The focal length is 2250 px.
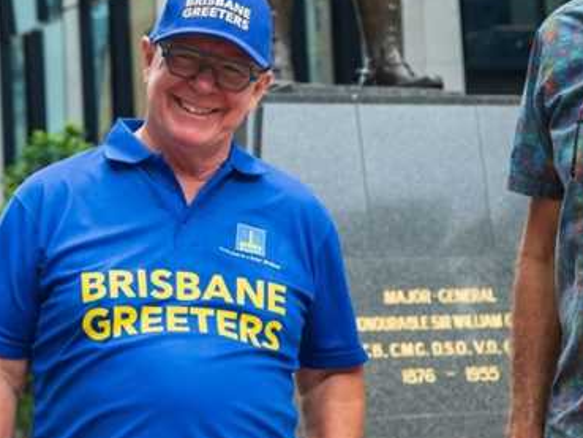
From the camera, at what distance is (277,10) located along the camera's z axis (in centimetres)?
1052

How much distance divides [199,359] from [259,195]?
1.28ft

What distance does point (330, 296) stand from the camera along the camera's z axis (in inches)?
174

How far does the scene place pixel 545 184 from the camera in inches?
178

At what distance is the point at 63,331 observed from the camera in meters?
4.10

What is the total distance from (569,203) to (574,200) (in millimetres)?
15

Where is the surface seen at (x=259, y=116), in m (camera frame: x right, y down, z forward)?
(-0.13, -0.43, 9.44)

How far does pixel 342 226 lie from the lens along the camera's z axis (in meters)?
9.33

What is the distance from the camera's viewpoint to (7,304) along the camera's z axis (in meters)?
4.15

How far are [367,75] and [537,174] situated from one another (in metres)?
6.25

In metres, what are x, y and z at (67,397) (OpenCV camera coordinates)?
(-0.41, 0.32, 4.08)

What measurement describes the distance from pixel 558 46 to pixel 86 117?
4156 centimetres

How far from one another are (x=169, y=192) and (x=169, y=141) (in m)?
0.10

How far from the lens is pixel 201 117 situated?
421 centimetres

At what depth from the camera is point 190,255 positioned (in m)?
4.11

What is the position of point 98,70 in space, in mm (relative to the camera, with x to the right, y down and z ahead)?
(-3886, -2993, 45320)

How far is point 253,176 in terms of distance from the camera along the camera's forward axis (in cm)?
430

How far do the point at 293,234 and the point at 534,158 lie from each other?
0.55 meters
